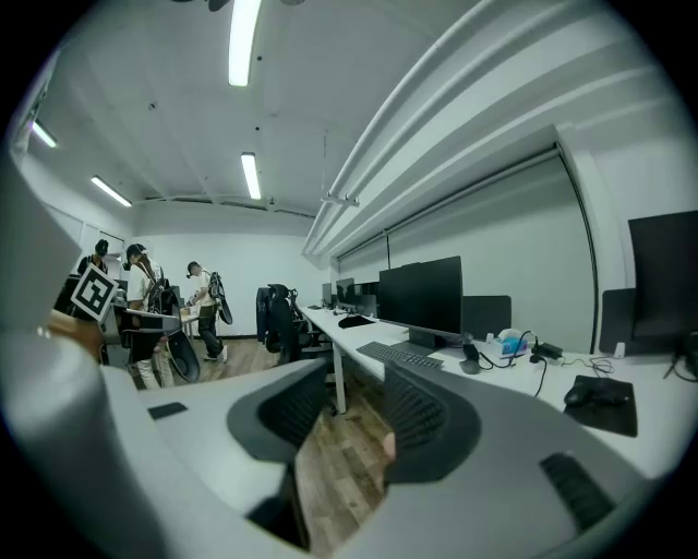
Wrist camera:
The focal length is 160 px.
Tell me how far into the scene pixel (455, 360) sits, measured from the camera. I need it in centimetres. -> I'd say 59.3 centimetres.
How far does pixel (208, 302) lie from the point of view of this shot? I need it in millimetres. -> Approximately 2133 millimetres.
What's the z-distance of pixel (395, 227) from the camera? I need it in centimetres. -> Its depth is about 178.6 centimetres.
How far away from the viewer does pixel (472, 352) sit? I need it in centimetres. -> It's 58.4 centimetres away.
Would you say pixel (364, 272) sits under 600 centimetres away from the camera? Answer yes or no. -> Yes.
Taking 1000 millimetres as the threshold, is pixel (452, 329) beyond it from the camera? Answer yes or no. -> No.
